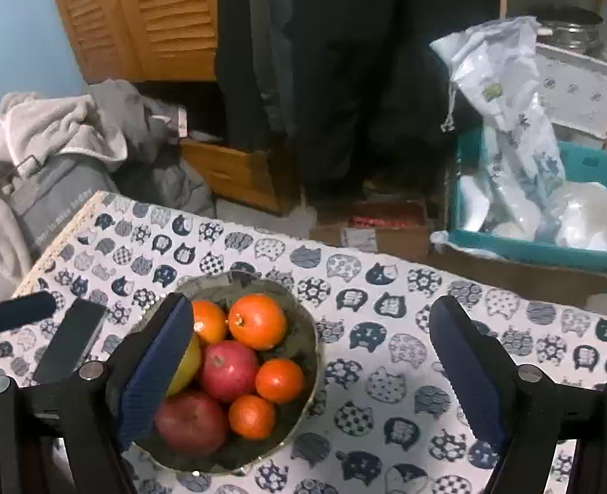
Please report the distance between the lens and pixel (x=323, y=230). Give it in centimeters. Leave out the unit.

82

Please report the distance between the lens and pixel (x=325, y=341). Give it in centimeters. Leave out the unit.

39

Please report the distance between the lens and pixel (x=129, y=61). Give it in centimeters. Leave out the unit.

82

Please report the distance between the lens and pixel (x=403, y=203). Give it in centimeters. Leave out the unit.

83

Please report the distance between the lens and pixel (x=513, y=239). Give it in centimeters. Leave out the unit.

45

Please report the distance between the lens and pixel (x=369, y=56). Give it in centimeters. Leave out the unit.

47

